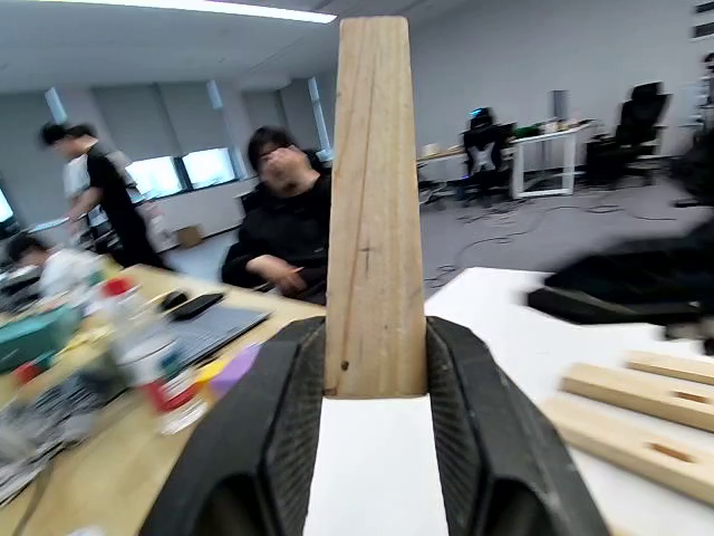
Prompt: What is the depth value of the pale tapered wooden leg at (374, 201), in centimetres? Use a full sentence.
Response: From the lens, the pale tapered wooden leg at (374, 201) is about 10.6 centimetres away.

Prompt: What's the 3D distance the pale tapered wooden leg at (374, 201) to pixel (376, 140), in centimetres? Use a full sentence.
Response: Measured point to point, the pale tapered wooden leg at (374, 201) and pixel (376, 140) are 2.4 centimetres apart.

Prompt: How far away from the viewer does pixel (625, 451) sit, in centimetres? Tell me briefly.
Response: The scene depth at pixel (625, 451) is 29.2 centimetres.

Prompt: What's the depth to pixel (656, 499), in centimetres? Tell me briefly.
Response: Pixel (656, 499) lies at roughly 26.2 centimetres from the camera.

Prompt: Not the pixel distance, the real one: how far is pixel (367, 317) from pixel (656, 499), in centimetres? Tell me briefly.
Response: The 3D distance between pixel (367, 317) and pixel (656, 499) comes to 32.2 centimetres.

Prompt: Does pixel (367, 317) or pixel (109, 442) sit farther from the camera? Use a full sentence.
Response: Checking pixel (367, 317) against pixel (109, 442), the farther from the camera turns out to be pixel (109, 442).

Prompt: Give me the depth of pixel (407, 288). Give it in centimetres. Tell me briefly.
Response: The camera is separated from pixel (407, 288) by 9.7 centimetres.

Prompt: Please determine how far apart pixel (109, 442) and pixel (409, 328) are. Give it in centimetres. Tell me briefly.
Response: distance from pixel (109, 442) to pixel (409, 328) is roughly 57.2 centimetres

